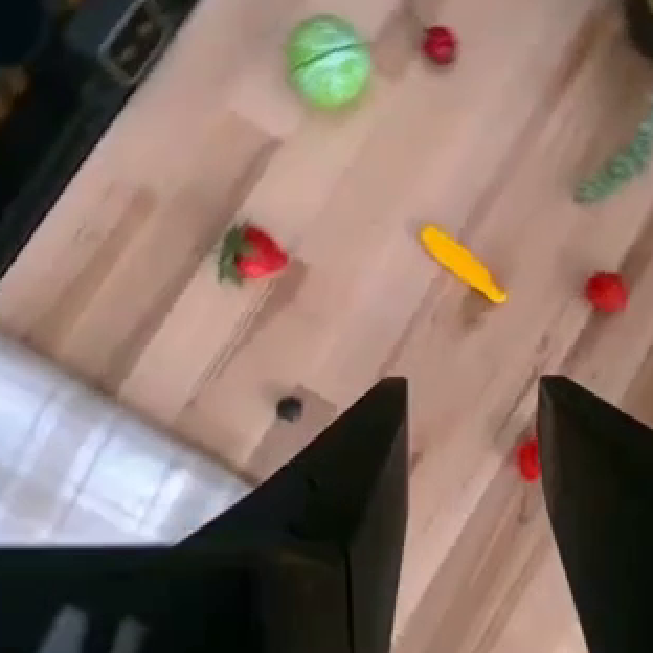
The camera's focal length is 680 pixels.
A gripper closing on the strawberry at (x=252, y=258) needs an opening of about 3.5 centimeters.
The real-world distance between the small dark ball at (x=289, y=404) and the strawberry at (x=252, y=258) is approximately 8.9 centimeters.
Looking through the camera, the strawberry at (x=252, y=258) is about 38.6 centimeters away.
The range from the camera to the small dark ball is 40.1 centimeters.
